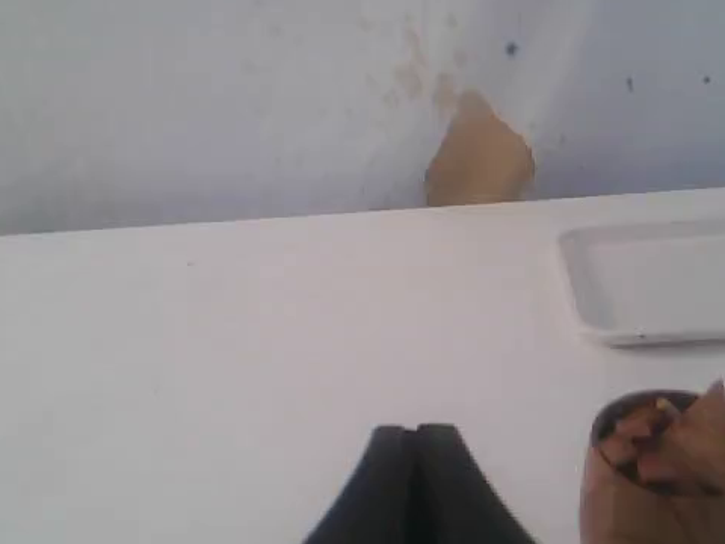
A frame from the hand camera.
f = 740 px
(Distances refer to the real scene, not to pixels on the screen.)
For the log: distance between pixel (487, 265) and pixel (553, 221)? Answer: roughly 10.4 centimetres
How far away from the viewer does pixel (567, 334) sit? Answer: roughly 49.7 centimetres
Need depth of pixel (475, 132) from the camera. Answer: roughly 73.2 centimetres
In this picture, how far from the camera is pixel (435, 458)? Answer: roughly 10.2 centimetres
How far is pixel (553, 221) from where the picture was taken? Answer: roughly 67.2 centimetres
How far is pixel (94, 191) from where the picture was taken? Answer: roughly 80.0 centimetres
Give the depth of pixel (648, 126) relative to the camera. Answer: roughly 71.3 centimetres
